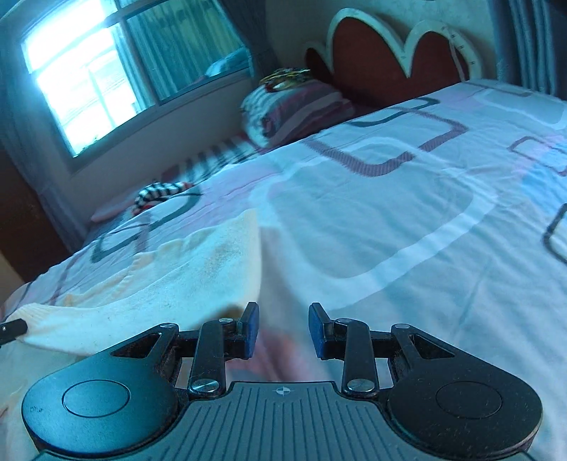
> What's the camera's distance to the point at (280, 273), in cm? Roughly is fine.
23 centimeters
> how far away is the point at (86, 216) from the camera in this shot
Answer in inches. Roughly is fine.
66 inches
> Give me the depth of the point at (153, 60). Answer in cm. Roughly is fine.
225 centimeters
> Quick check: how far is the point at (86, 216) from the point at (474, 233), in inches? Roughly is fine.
91 inches
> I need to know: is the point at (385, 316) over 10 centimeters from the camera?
Yes
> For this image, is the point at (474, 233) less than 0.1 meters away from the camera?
No
